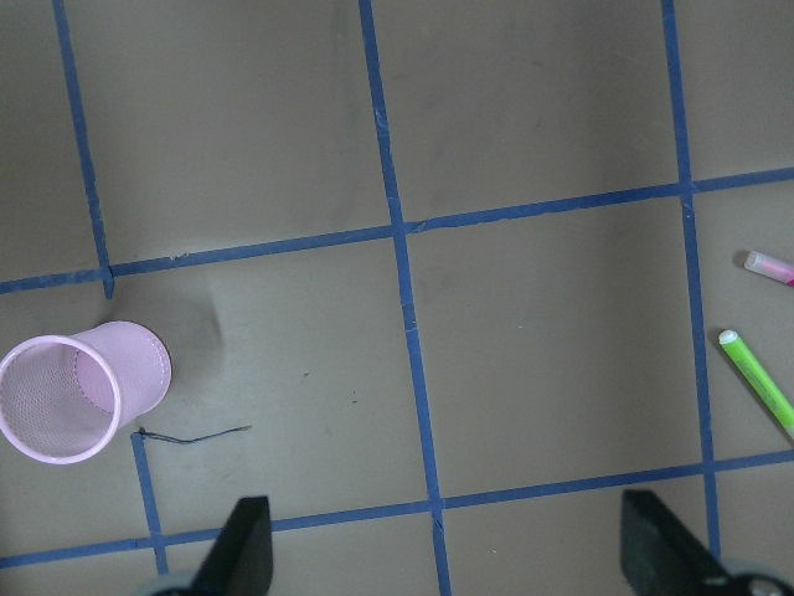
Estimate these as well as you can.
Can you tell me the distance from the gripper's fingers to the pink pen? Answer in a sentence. The gap between the jaw tips and the pink pen is about 0.43 meters.
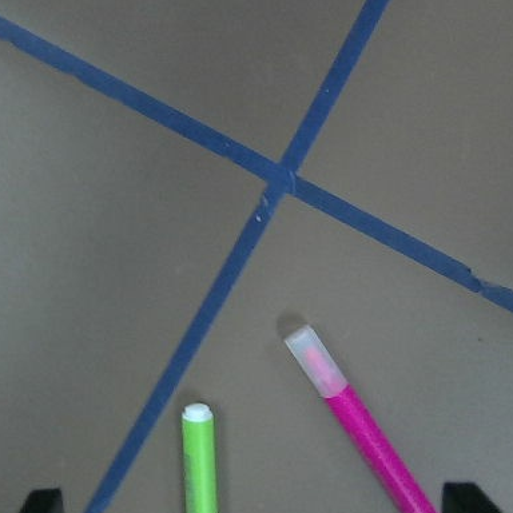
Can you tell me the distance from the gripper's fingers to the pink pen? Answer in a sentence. The gap between the jaw tips and the pink pen is about 0.16 meters.
